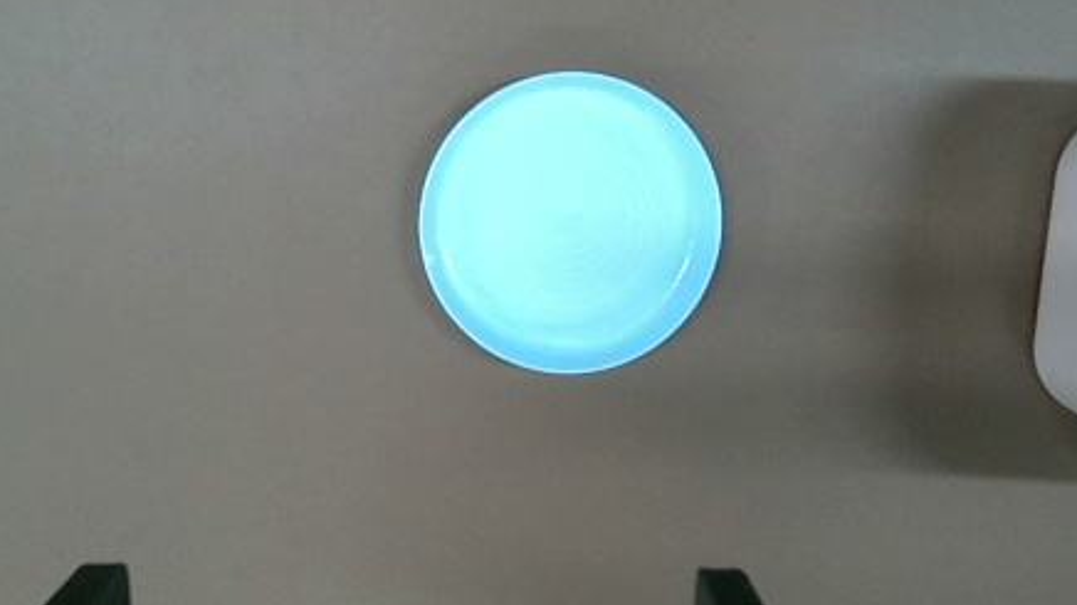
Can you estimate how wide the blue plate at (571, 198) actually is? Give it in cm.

18.6 cm.

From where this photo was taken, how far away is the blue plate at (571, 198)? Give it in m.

0.599 m.

